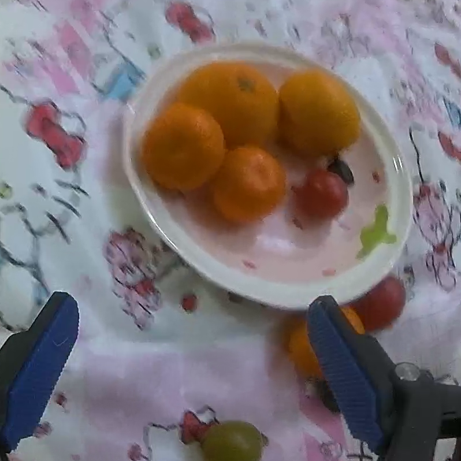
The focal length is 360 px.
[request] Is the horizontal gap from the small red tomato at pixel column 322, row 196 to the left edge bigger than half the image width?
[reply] yes
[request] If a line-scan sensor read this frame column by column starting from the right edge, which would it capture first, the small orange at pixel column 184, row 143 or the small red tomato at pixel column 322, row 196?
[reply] the small red tomato
